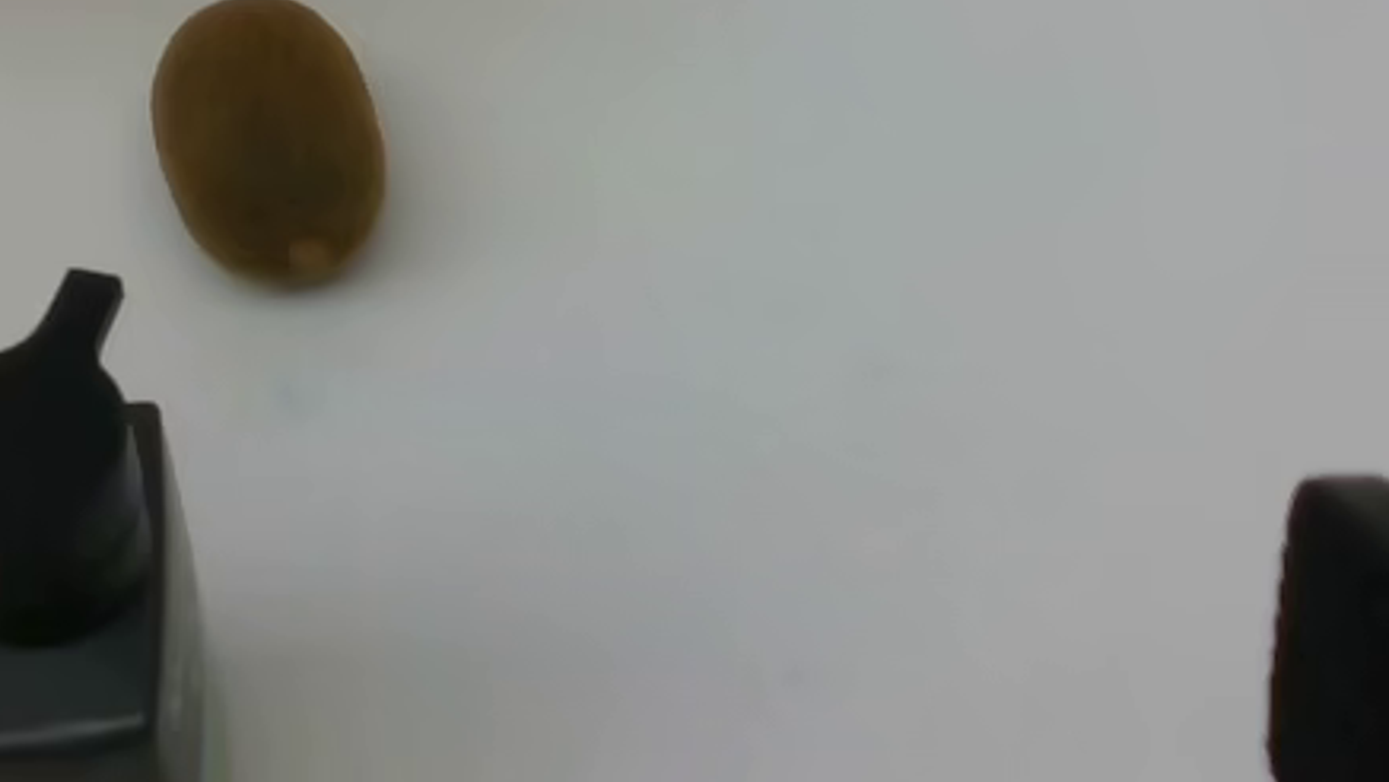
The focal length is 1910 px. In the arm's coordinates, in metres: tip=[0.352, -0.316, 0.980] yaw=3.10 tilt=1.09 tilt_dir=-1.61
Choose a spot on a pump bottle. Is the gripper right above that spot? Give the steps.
Pump bottle: at (55, 608)
Spot straight below the gripper: below the picture
Offset right in the picture ≈ -0.068 m
Offset up in the picture ≈ 0.068 m
Picture right, in the arm's axes = (cos(yaw), sin(yaw)) = (cos(3.10), sin(3.10)) = (-0.999, 0.042)
Picture up, in the arm's axes = (-sin(yaw), cos(yaw)) = (-0.042, -0.999)
Move = offset right × picture right + offset up × picture up = -0.068 × (-0.999, 0.042) + 0.068 × (-0.042, -0.999) = (0.065, -0.071) m
Goal = tip + move = (0.352, -0.316) + (0.065, -0.071) = (0.417, -0.387) m
Length of the move = √(0.065² + (-0.071)²) = 0.096 m
Lined up (within 0.02 m)? 0.096 ≥ 0.02, so no
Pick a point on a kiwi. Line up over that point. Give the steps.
Kiwi: at (265, 138)
Spot straight below the gripper: below the picture
Offset right in the picture ≈ -0.059 m
Offset up in the picture ≈ 0.228 m
Picture right, in the arm's axes = (cos(yaw), sin(yaw)) = (cos(3.10), sin(3.10)) = (-0.999, 0.042)
Picture up, in the arm's axes = (-sin(yaw), cos(yaw)) = (-0.042, -0.999)
Move = offset right × picture right + offset up × picture up = -0.059 × (-0.999, 0.042) + 0.228 × (-0.042, -0.999) = (0.049, -0.230) m
Goal = tip + move = (0.352, -0.316) + (0.049, -0.230) = (0.401, -0.546) m
Length of the move = √(0.049² + (-0.230)²) = 0.235 m
Lined up before the move (within 0.02 m)? 0.235 ≥ 0.02, so no
